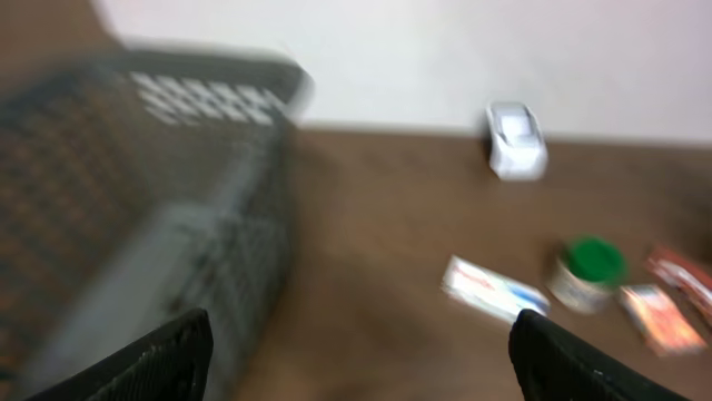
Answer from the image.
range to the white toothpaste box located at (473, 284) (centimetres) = 49.4
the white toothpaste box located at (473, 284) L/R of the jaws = right
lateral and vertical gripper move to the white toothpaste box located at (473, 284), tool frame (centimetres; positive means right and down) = [15.7, 24.9]
